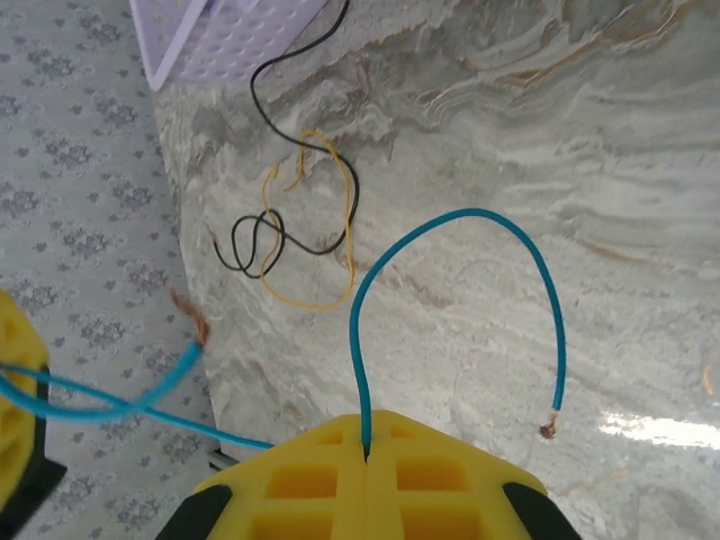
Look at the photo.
the spot at pixel column 478, row 42 depth estimate (meters):
0.199
the spot at pixel column 25, row 186 range from camera (meters):
0.520
estimated depth of the spot at pixel column 459, row 154 (meters):
0.216
